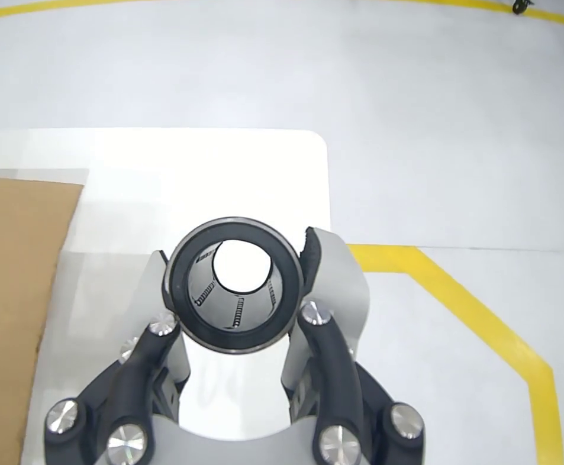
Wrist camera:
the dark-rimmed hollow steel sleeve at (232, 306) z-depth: 11.3 centimeters
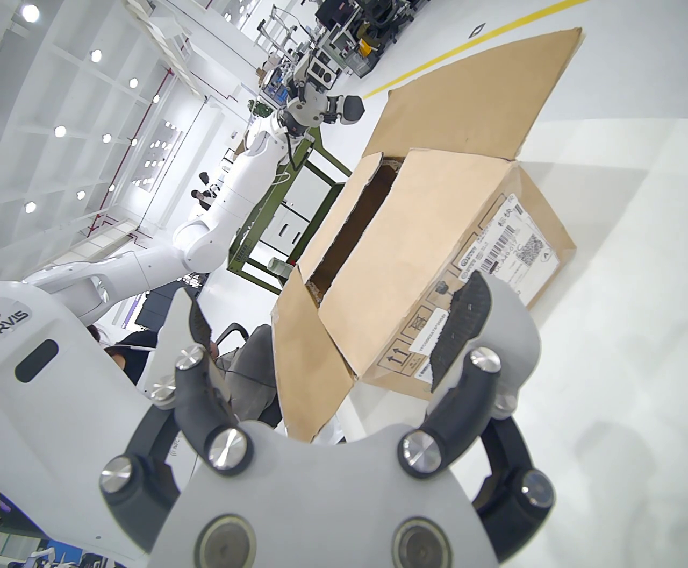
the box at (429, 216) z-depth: 24.4 centimeters
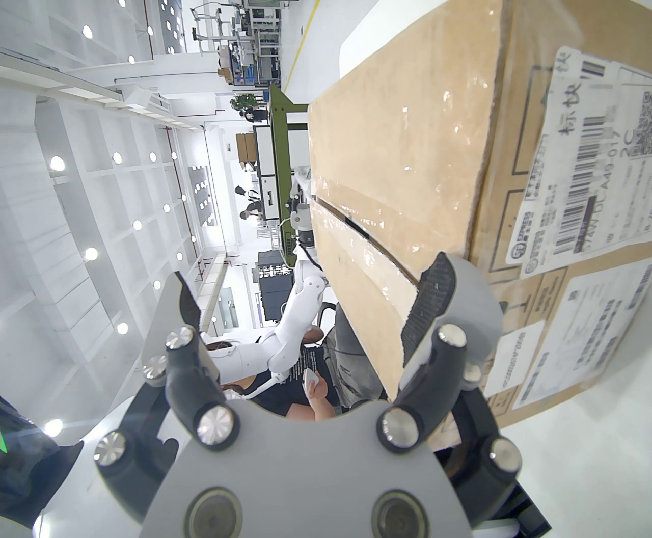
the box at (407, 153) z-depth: 11.6 centimeters
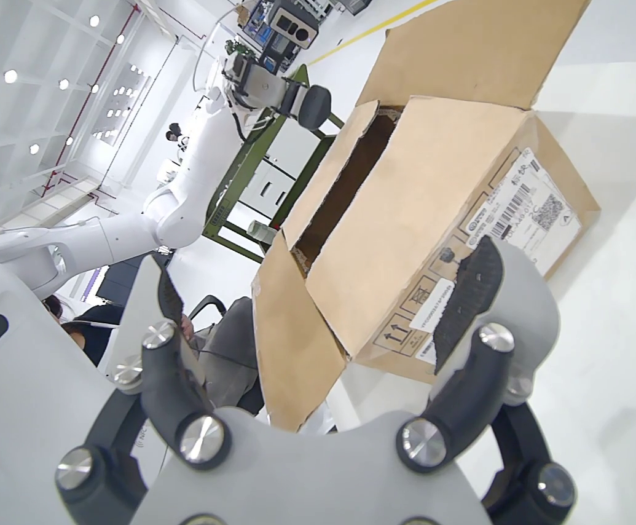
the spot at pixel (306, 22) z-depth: 36.7 centimeters
